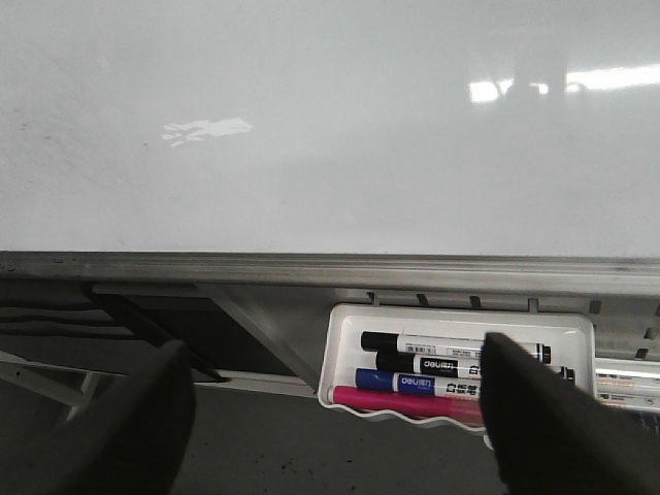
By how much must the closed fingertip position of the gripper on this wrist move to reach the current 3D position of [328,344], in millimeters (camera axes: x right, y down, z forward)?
(-5, 57, 298)

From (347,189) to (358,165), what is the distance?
14 millimetres

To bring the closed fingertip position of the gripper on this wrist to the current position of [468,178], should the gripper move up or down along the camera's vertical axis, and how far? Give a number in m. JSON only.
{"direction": "up", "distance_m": 0.060}

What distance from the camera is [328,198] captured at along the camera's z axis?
0.271 meters

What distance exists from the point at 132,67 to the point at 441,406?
0.304m

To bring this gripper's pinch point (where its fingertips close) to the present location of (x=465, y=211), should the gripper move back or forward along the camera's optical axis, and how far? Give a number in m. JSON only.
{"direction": "forward", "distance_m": 0.130}

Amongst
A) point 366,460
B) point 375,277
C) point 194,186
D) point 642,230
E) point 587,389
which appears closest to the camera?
point 642,230

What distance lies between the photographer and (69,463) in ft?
0.228

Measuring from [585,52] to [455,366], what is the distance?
0.793 ft

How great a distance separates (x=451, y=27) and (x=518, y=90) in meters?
0.040

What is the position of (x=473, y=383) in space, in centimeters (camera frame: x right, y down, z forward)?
(10.2, 10.7, 37.0)

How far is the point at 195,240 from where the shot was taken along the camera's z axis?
0.313 metres

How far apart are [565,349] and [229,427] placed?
991 millimetres

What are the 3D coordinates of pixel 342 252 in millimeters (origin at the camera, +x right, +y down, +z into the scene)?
(5, 9, 279)

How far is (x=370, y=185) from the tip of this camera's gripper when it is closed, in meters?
0.156

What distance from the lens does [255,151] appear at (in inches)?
10.93

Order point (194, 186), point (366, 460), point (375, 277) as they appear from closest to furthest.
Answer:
point (375, 277), point (194, 186), point (366, 460)

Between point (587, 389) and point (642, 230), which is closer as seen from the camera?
point (642, 230)

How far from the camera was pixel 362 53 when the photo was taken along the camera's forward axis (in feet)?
0.790

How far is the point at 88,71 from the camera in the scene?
29.9 centimetres

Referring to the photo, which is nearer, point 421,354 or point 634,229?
point 634,229

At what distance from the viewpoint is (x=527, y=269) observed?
9.71 inches

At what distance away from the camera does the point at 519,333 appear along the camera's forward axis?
0.382 m

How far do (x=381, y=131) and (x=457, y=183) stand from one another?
0.148 ft

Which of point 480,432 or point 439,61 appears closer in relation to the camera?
point 439,61

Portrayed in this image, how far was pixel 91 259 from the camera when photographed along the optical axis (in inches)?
13.71

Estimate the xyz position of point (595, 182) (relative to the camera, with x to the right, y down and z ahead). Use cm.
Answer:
(11.5, -2.4, 22.4)
